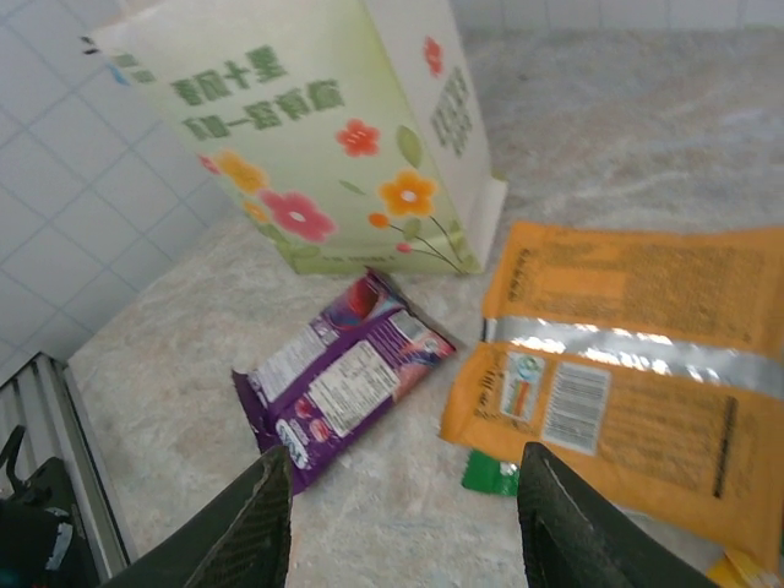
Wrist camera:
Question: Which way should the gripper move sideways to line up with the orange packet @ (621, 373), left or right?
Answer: right

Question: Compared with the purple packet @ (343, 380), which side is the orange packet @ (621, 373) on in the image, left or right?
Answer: right

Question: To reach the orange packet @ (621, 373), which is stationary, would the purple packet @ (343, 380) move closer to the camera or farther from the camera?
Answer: closer

